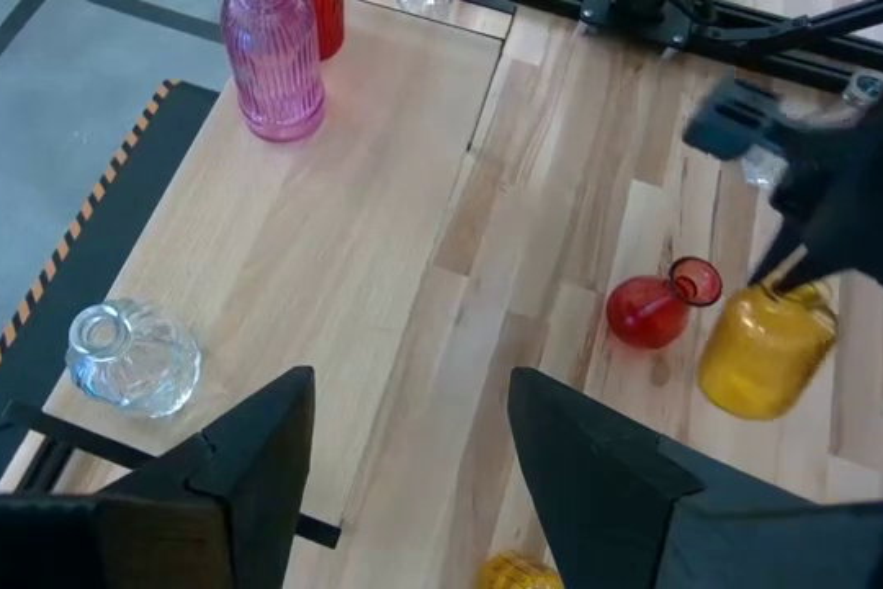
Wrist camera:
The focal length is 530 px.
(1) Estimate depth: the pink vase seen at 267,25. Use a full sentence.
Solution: The pink vase seen at 267,25 lies at roughly 31.7 cm from the camera.
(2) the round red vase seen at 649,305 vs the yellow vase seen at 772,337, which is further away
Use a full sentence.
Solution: Checking the round red vase seen at 649,305 against the yellow vase seen at 772,337, the farther from the camera turns out to be the round red vase.
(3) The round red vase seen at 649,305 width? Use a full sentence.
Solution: The real width of the round red vase seen at 649,305 is roughly 5.6 cm.
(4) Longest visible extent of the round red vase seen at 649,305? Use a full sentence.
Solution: The true length of the round red vase seen at 649,305, not its pixel size, is 10.1 cm.
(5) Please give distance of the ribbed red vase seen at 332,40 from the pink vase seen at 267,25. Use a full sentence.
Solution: The direct distance between the ribbed red vase seen at 332,40 and the pink vase seen at 267,25 works out to 11.3 cm.
